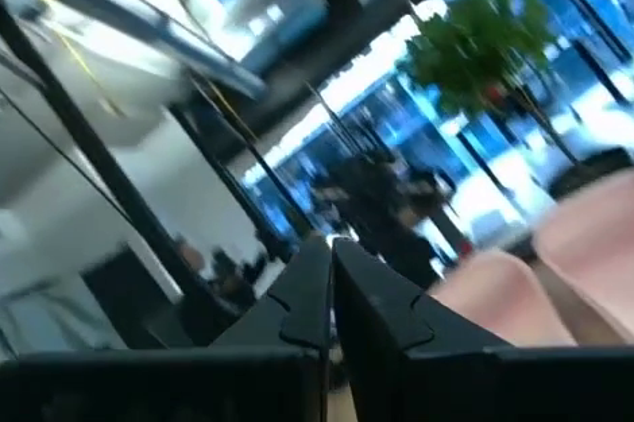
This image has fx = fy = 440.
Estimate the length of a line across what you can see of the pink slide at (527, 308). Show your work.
True size ≈ 7.9 cm
Edges: (459, 270), (568, 331)
Apparent size = √((568 - 459)² + (331 - 270)²) = 125 px
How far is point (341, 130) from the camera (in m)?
3.913
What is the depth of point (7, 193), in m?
3.646
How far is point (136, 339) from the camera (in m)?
3.227
